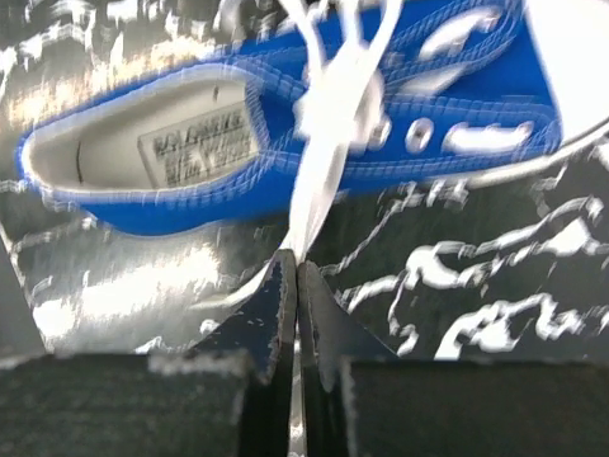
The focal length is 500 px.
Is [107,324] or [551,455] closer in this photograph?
[551,455]

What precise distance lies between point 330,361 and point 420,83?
136mm

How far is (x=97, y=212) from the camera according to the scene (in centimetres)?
16.4

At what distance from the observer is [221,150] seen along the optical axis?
0.215 meters

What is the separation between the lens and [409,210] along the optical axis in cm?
24.0

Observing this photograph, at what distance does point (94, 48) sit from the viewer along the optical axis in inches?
8.79

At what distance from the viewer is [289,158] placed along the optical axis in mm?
169

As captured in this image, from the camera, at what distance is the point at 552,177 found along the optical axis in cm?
24.6

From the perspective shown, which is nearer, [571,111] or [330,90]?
[330,90]

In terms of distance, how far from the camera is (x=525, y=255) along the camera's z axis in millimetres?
247

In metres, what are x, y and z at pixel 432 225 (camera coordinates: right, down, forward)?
(0.062, -0.002, 0.242)

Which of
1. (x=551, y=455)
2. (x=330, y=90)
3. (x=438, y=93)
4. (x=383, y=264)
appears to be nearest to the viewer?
(x=551, y=455)

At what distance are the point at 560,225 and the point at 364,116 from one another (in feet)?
0.465

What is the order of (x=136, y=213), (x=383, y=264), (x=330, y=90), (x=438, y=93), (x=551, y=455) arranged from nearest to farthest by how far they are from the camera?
(x=551, y=455)
(x=330, y=90)
(x=136, y=213)
(x=438, y=93)
(x=383, y=264)

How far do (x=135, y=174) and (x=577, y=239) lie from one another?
0.215 m

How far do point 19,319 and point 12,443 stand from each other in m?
0.230

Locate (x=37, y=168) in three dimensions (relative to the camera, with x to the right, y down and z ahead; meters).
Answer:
(-0.082, -0.019, 0.151)

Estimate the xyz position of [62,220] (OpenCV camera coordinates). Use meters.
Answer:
(-0.111, -0.004, 0.226)

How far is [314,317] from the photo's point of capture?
3.78 inches

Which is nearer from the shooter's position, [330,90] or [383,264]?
[330,90]

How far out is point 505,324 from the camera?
0.248 m

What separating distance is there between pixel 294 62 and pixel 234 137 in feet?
0.180
